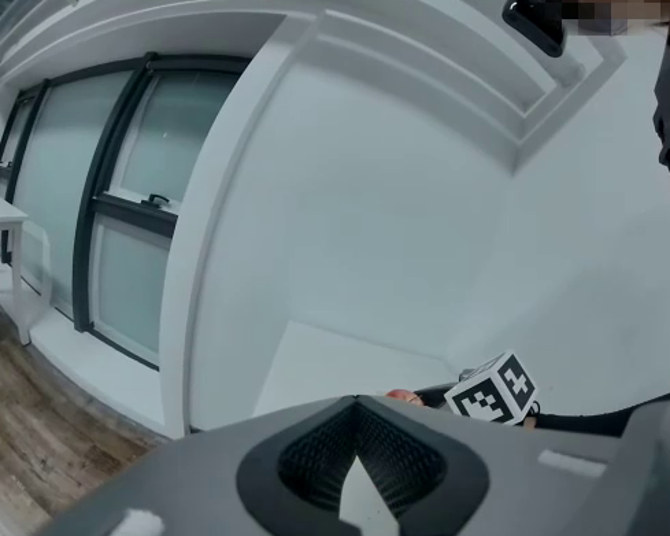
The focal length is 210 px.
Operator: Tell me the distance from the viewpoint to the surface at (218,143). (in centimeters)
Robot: Maybe 55.6 cm.
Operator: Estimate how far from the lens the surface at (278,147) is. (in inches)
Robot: Roughly 24.0 in from the viewpoint.
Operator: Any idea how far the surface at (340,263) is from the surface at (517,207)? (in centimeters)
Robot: roughly 67.7 cm
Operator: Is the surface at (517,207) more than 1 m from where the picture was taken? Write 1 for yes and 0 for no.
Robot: 0
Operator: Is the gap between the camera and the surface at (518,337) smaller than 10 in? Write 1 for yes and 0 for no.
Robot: 0
